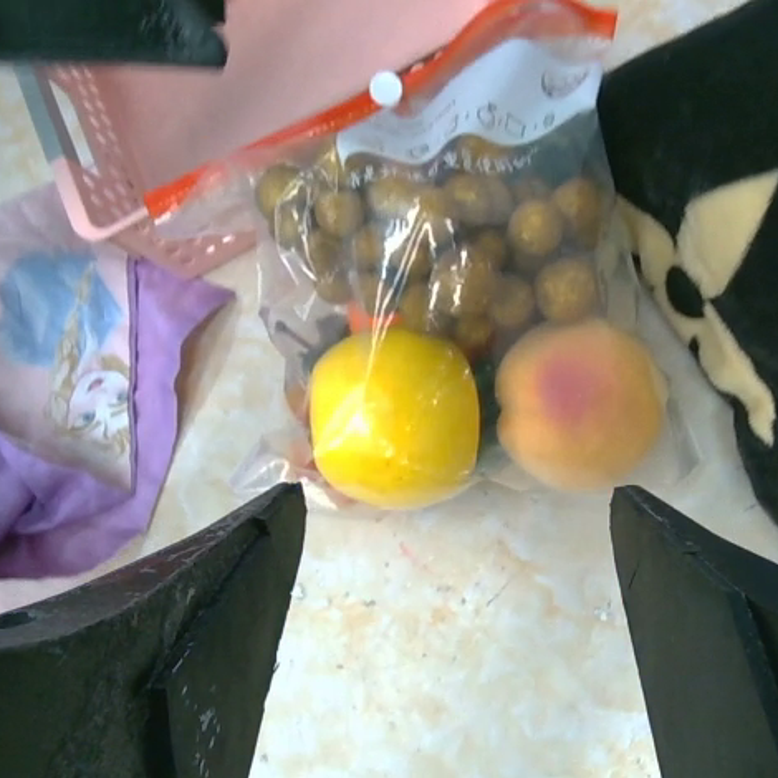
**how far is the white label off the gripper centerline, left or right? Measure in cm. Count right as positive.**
2.1

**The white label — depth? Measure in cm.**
26.9

